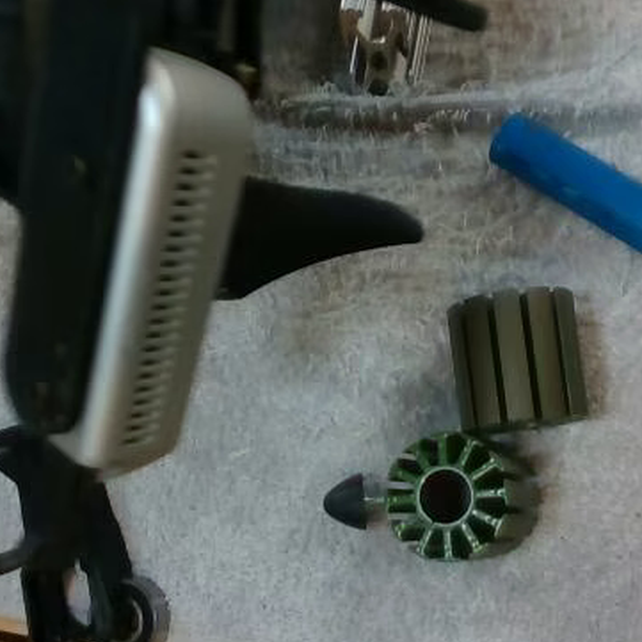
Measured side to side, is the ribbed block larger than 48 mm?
no

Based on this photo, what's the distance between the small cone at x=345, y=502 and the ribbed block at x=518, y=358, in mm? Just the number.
83

